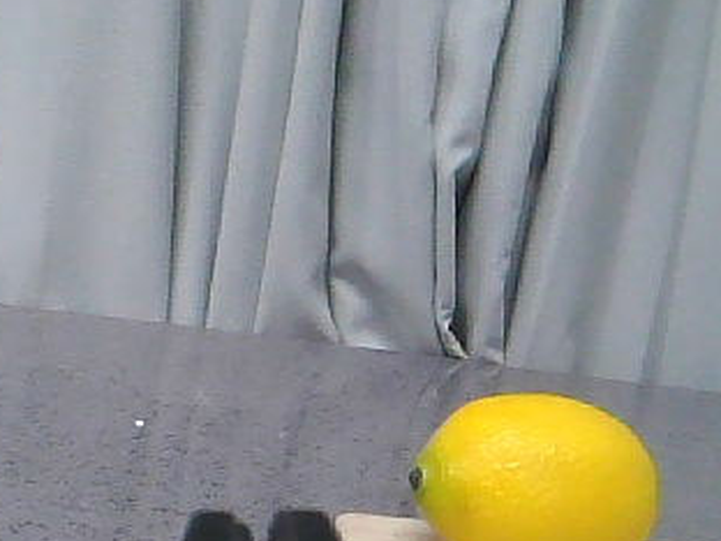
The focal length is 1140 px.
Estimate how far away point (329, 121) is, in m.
0.73
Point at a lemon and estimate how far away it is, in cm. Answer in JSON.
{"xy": [534, 486], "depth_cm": 37.4}
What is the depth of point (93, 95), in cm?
71.8
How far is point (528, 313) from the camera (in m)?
0.78
